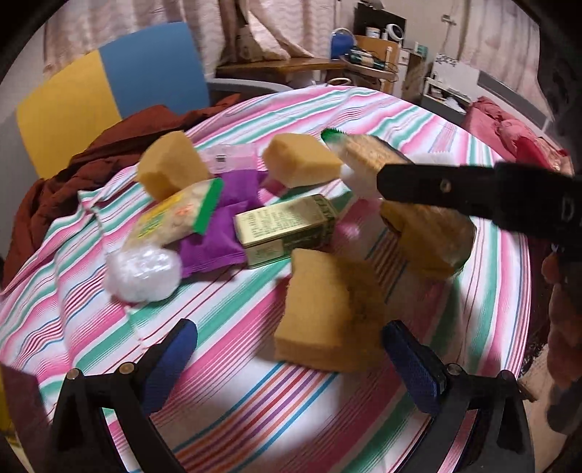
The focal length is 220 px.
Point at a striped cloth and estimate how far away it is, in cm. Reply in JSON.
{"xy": [237, 411], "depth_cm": 10.7}
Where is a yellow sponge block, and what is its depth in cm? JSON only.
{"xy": [170, 165], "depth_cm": 15.6}
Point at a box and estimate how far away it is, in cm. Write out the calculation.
Location: (269, 232)
Opposite edges: (240, 242), (336, 214)
Size in the image = √((336 − 240)² + (242 − 214)²) = 100 px
Real size ≈ 7.2 cm
Depth = focal length × real size ÷ size in the image = 220 × 7.2 ÷ 100 = 15.8 cm
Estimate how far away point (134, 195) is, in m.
0.227
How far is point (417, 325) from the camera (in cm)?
13.5
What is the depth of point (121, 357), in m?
0.120
